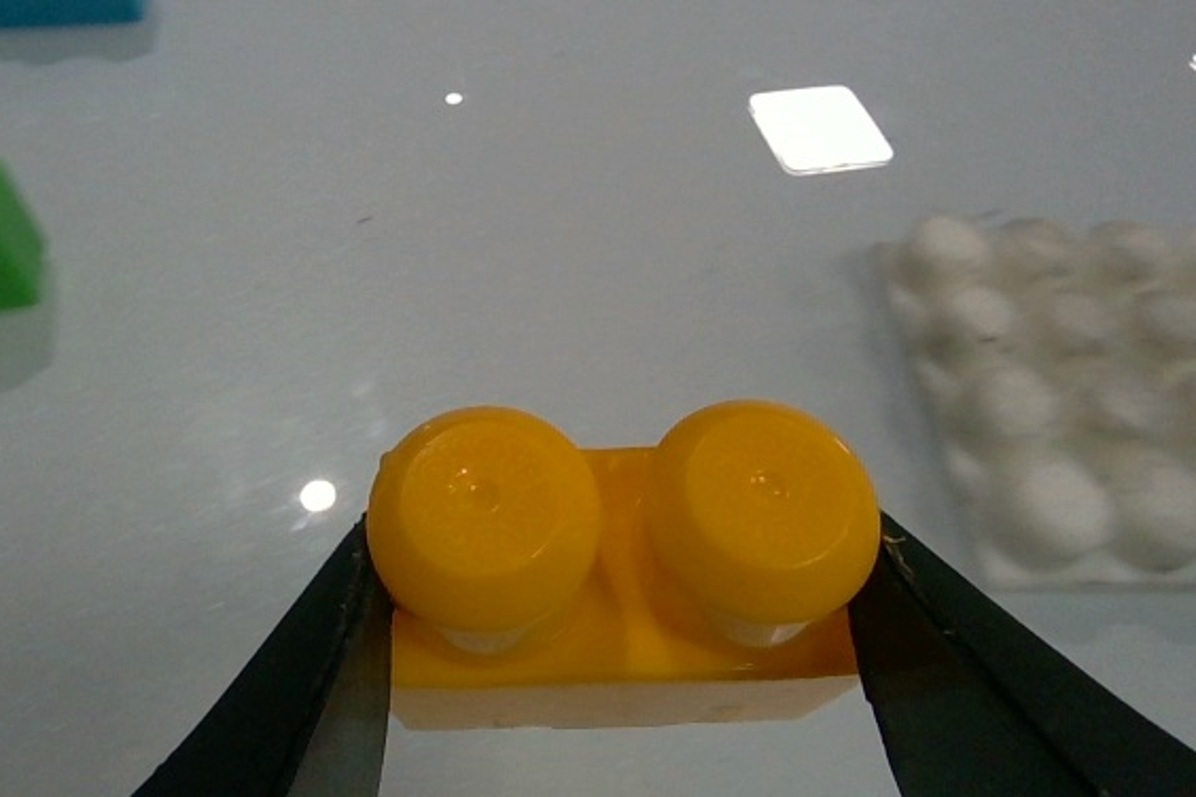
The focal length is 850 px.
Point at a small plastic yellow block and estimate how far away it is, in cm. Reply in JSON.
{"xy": [702, 556], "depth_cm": 8.6}
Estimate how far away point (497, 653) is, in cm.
9.4
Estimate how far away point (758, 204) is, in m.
0.33
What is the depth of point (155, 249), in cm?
30.2
